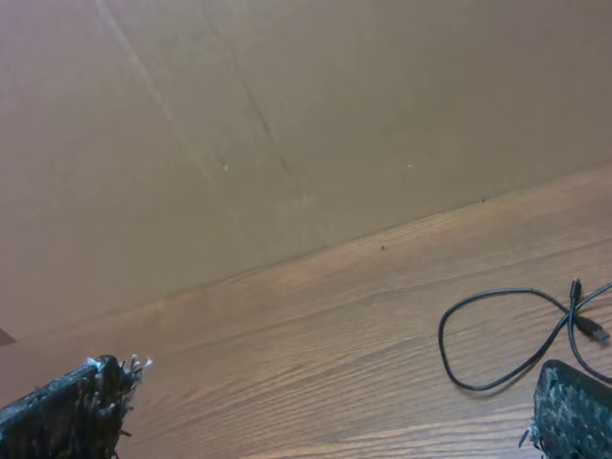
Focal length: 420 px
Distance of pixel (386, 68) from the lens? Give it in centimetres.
About 59.7 centimetres.
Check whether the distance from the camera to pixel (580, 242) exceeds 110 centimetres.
No.
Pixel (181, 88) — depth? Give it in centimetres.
About 64.5 centimetres.
